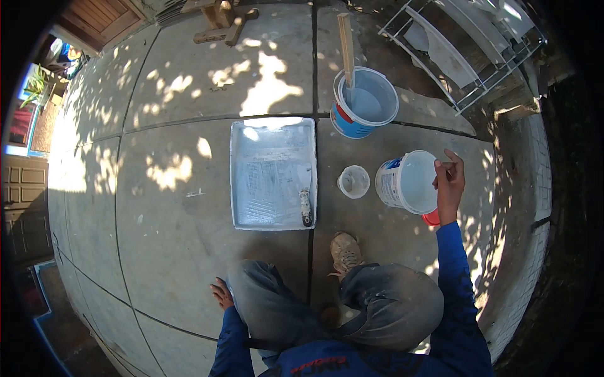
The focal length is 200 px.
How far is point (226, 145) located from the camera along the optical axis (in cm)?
65.2

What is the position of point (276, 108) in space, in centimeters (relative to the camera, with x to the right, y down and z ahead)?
(-9.0, -29.6, 65.9)

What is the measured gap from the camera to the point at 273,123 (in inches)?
25.31

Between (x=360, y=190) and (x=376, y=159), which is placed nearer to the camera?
(x=360, y=190)

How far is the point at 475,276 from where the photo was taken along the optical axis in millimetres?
656

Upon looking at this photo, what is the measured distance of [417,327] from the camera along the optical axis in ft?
0.671

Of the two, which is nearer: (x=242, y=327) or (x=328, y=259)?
(x=242, y=327)

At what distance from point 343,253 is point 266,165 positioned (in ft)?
1.266

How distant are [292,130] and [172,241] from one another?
2.100 feet

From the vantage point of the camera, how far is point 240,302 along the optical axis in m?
0.452

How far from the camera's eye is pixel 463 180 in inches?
12.33

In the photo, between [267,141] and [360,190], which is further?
[267,141]

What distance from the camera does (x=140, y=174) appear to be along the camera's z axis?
2.122 feet

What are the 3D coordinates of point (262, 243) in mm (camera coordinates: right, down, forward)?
(-137, 184, 651)

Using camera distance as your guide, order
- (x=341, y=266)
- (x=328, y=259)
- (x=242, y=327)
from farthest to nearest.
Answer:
(x=328, y=259) > (x=341, y=266) > (x=242, y=327)

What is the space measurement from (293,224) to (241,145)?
32.5 centimetres

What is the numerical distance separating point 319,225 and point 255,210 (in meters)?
0.229

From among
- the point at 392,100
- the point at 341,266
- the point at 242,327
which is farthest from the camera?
the point at 341,266

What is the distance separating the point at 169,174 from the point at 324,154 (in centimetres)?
61.3

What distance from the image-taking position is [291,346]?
0.392 meters

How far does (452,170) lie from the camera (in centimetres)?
34.9

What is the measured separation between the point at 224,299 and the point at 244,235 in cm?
25.8

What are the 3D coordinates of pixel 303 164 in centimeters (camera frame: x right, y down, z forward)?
(0.7, -8.6, 62.8)
